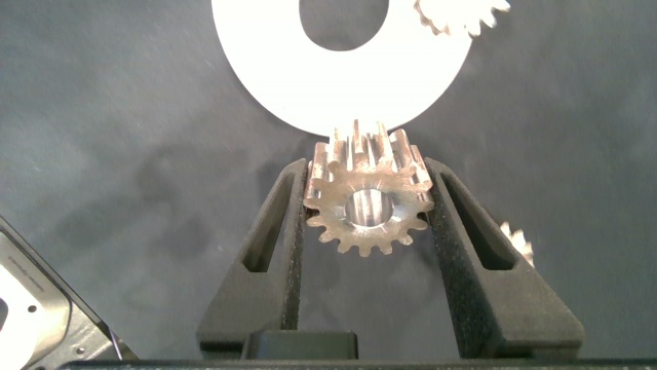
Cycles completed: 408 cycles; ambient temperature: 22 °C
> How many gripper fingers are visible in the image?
Two gripper fingers
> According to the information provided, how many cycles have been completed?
408 cycles
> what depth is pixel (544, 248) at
around 21.4 cm
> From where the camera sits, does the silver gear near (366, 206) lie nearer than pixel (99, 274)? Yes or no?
yes
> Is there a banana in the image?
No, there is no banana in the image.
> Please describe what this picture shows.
A gripper with dark fingers holds a metal gear above a dark grey surface, with a white ring-shaped object and other toothed parts nearby.
